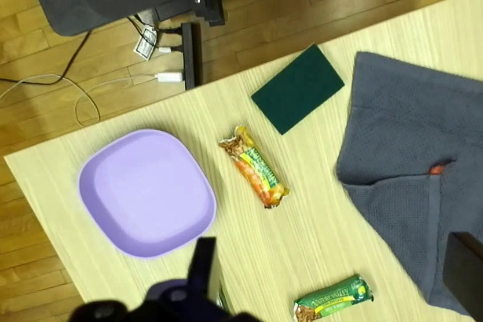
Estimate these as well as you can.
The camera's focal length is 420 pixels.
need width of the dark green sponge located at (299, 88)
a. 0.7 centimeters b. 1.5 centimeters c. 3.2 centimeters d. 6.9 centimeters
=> d.
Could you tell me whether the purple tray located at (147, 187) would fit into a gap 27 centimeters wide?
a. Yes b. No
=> a.
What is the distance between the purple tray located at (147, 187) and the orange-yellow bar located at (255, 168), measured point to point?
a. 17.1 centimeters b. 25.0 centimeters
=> a.
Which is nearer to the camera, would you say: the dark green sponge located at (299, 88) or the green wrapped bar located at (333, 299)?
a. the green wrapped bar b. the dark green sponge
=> b.
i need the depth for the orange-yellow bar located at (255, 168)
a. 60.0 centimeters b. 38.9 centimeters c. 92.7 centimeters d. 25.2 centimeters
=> a.
